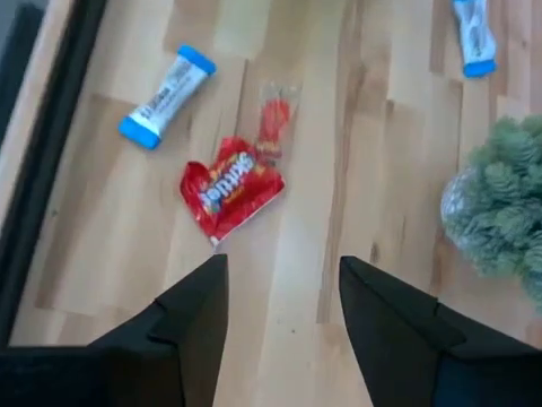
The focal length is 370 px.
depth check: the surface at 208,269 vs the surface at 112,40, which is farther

The surface at 112,40.

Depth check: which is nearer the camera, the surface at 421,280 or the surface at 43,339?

The surface at 43,339.

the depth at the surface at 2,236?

9.7 in.

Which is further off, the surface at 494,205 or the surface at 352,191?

The surface at 352,191.

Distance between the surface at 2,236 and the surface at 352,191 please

11.1 in.

